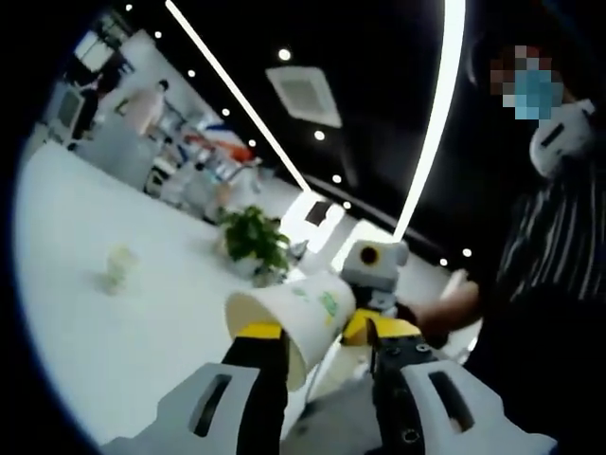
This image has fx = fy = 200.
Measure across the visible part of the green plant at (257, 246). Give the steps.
Real size ≈ 30.8 cm
Edge pixels: (248, 207), (264, 271)
Size in pixels = √((264 - 248)² + (271 - 207)²) = 66 px
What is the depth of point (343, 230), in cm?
574.3
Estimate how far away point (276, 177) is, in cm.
655.6
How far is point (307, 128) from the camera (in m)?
3.591
